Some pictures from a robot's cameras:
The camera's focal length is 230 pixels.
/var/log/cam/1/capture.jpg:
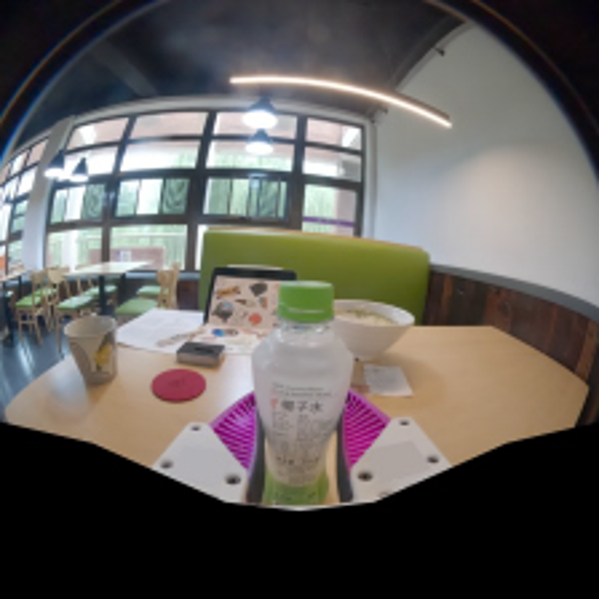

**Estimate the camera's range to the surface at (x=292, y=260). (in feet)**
4.0

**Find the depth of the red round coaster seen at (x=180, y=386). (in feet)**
1.0

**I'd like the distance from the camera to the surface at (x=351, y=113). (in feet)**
8.1

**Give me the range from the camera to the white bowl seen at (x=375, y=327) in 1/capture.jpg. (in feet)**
1.3

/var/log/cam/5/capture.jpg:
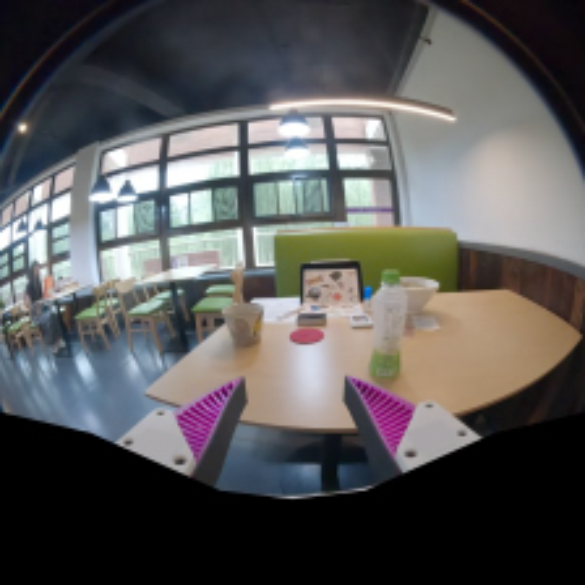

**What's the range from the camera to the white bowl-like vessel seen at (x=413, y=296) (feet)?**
2.0

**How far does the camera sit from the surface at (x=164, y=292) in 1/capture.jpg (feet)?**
5.6

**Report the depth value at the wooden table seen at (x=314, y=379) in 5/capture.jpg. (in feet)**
1.3

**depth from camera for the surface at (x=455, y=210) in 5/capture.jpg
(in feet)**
5.2

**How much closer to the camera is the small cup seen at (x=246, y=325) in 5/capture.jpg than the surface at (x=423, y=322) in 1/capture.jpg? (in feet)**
2.6

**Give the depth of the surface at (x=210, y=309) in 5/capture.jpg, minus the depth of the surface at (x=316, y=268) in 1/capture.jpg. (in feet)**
2.5

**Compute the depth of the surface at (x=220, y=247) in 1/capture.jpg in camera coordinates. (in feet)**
3.8

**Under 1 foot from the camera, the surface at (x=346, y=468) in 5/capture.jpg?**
no

